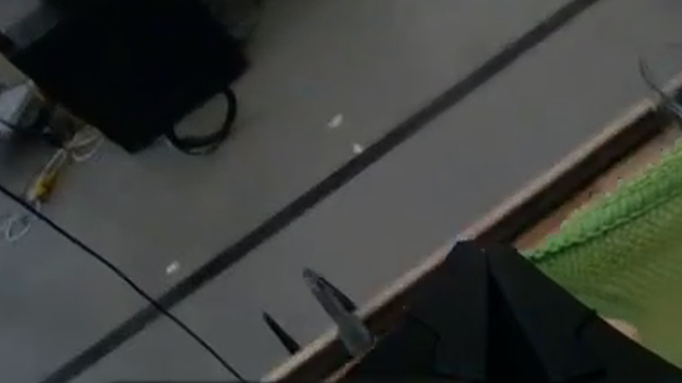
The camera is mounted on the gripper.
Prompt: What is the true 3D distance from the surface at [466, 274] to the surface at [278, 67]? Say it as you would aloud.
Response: two hundred forty-six centimetres

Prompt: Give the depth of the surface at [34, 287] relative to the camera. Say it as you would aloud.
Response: two hundred thirty-two centimetres

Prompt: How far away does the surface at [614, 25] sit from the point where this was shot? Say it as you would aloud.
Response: one hundred seventy-six centimetres

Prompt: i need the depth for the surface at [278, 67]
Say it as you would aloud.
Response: two hundred forty-eight centimetres

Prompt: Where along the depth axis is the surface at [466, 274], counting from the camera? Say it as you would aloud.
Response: nine centimetres

